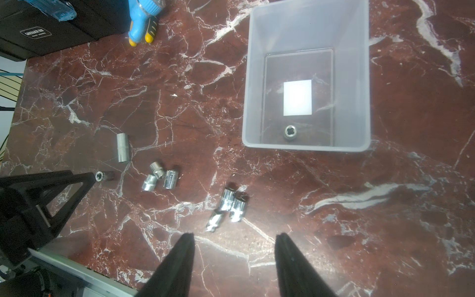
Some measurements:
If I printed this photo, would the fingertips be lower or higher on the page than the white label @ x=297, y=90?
lower

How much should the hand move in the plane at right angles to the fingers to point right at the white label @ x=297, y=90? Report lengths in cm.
right: 8.6, up: 5.0

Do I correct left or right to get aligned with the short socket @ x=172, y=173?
left

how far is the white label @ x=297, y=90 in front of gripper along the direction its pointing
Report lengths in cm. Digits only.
17.5

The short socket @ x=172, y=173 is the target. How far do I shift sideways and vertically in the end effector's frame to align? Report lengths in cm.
left: 9.4, down: 6.0

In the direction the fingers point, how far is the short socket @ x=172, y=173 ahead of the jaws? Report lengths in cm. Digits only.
14.7

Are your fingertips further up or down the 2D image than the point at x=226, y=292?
up

